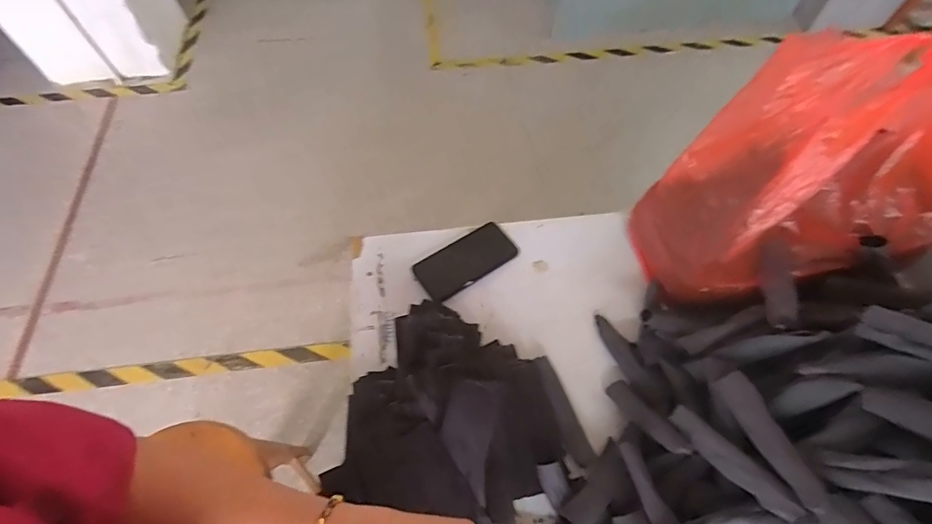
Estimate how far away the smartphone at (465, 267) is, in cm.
75.3
